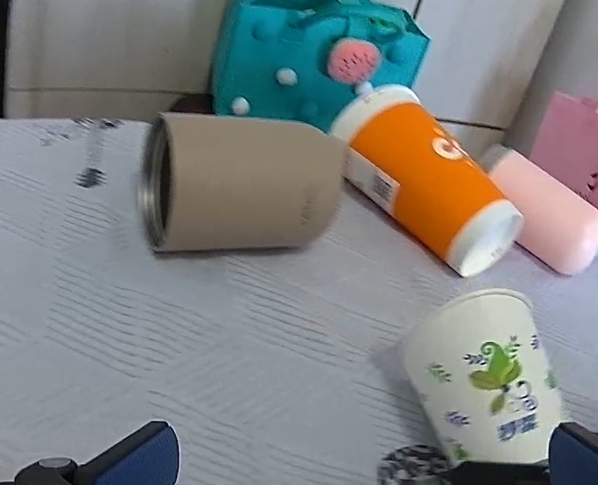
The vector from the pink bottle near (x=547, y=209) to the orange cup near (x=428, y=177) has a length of 11.2 cm.
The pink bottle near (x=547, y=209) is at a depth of 41.5 cm.
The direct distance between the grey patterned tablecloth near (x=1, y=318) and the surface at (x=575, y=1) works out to 125.9 cm.
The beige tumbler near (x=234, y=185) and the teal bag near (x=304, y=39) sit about 53.7 cm from each other.
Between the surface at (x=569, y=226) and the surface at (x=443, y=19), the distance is 76.2 cm.
